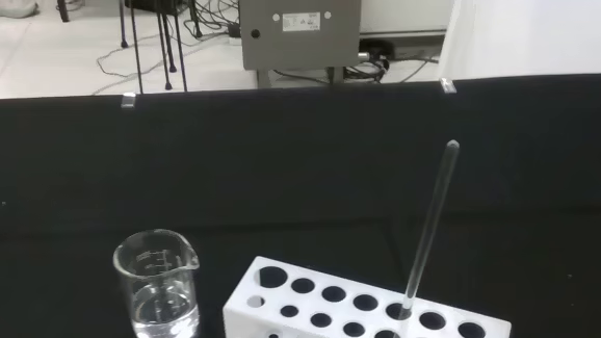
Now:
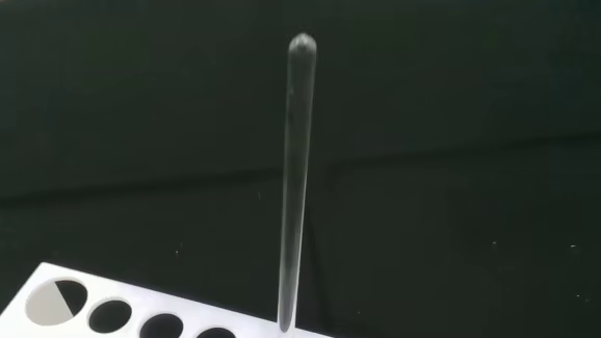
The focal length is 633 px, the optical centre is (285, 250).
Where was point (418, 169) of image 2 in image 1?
[466, 222]
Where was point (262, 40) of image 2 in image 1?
[351, 131]
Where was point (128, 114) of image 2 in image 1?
[263, 177]
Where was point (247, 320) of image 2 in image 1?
[383, 292]
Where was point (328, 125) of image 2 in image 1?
[402, 191]
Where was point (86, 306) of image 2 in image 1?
[288, 280]
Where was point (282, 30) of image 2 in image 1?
[364, 125]
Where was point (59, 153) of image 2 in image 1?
[220, 200]
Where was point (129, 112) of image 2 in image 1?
[263, 176]
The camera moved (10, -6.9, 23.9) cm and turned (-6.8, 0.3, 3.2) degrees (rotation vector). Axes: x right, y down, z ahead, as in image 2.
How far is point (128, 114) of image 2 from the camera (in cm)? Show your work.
Same point in image 1: (263, 177)
Lens distortion: small
Without the rotation = (263, 177) rotated by (6.8, -0.3, -3.2) degrees = (253, 101)
Parallax in x = 253 - 128 = 125 px
Pixels from centre = 253 - 285 = -32 px
Depth = (focal length * move right - pixels from centre * move ahead) / parallax = (633 * 10 - (-32) * 23.9) / 125 = (6330 - (-764.8)) / 125 = 7094.8 / 125 = 56.8 cm
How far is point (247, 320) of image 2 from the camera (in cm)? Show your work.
Same point in image 1: (383, 292)
Lens distortion: small
Without the rotation = (383, 292) rotated by (6.8, -0.3, -3.2) degrees = (380, 211)
Parallax in x = 380 - 247 = 133 px
Pixels from centre = 380 - 285 = 95 px
Depth = (focal length * move right - pixels from centre * move ahead) / parallax = (633 * 10 - 95 * 23.9) / 133 = (6330 - 2270.5) / 133 = 4059.5 / 133 = 30.5 cm
